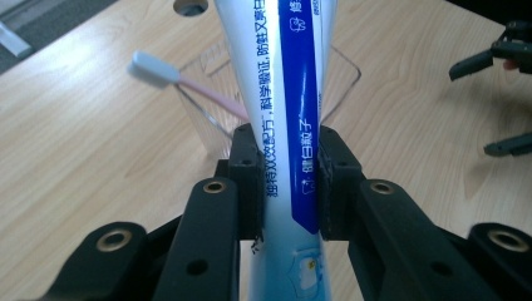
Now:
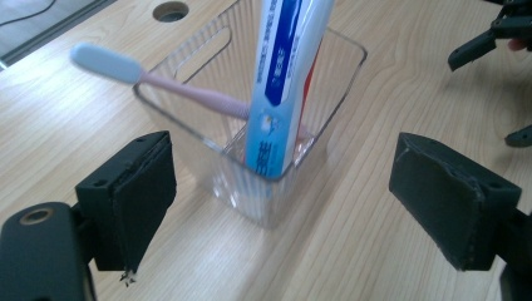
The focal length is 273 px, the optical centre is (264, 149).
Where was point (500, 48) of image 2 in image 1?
[495, 66]
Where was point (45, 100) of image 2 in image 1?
[76, 90]
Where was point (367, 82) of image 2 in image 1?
[371, 93]
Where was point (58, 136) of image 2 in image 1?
[91, 125]
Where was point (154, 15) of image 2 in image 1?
[175, 7]
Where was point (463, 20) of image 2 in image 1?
[466, 37]
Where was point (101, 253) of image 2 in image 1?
on the gripper
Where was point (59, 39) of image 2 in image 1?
[84, 26]
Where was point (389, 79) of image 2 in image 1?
[392, 92]
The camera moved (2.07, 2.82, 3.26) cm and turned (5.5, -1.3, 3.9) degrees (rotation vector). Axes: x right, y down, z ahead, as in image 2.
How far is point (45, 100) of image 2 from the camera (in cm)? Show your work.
In image 1: (76, 90)
Lens distortion: small
Corrected for the turn = (76, 90) rotated by (-5.5, 1.3, -3.9) degrees = (85, 130)
Parallax in x = 85 - 45 = 40 px
Pixels from centre = 85 - 264 = -179 px
Depth = (focal length × move right - pixels from centre × move ahead) / parallax = (273 × 2.07 - (-179) × 3.26) / 40 = (565.11 - (-583.54)) / 40 = 1148.65 / 40 = 28.7 cm
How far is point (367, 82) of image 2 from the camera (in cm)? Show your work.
In image 1: (371, 93)
Lens distortion: small
Corrected for the turn = (371, 93) rotated by (-5.5, 1.3, -3.9) degrees = (373, 112)
Parallax in y = 112 - 82 = 30 px
Pixels from centre = 112 - 149 = -37 px
Depth = (focal length × move down - pixels from centre × move ahead) / parallax = (273 × 2.82 - (-37) × 3.26) / 30 = (769.86 - (-120.62)) / 30 = 890.48 / 30 = 29.7 cm
